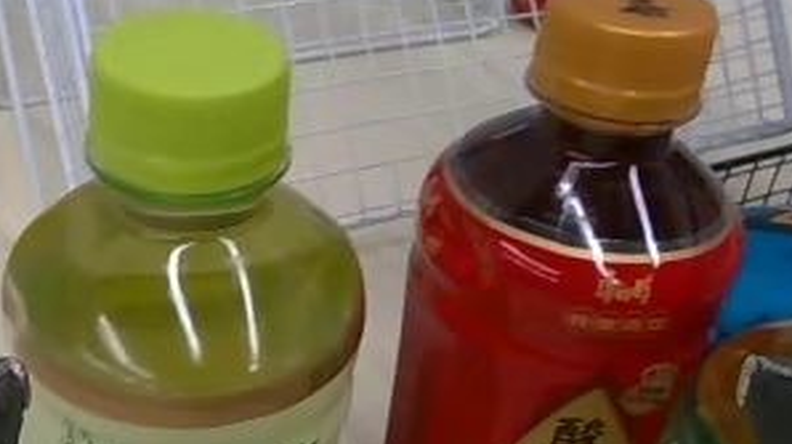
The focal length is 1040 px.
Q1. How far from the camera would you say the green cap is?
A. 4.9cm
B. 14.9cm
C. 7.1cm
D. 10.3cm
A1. B

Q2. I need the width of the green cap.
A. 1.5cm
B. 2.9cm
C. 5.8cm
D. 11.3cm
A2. B

